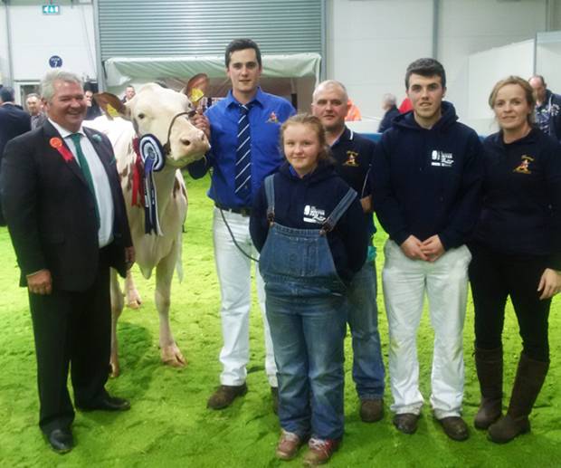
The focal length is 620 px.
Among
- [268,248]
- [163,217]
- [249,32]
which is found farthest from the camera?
[249,32]

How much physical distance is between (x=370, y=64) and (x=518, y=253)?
14281mm

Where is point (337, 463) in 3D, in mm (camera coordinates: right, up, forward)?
(282, -1124, 3049)

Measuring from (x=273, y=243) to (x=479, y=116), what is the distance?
13625mm

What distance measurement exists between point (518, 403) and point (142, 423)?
207 centimetres

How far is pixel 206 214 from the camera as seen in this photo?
1012 centimetres

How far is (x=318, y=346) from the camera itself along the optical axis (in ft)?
9.62

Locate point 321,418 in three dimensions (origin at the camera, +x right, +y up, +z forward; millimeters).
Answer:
(203, -910, 3061)

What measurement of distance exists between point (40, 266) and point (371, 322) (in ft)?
5.78

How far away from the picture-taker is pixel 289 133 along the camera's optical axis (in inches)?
112

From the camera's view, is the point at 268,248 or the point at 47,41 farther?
the point at 47,41

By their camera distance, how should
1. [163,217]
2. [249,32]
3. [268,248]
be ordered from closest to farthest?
[268,248] < [163,217] < [249,32]

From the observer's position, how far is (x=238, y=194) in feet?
11.5

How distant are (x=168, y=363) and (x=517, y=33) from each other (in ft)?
49.5

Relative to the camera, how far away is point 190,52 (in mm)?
16094

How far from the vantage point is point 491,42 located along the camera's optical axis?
1634cm

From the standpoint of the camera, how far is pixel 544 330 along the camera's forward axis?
3146mm

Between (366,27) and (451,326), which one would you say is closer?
(451,326)

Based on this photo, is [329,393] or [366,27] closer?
[329,393]

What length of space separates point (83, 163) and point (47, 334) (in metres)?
0.91

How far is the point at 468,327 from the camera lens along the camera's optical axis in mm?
4953

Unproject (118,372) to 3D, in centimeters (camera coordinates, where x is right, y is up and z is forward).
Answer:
(-111, -95, 427)

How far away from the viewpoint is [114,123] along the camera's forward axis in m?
5.12
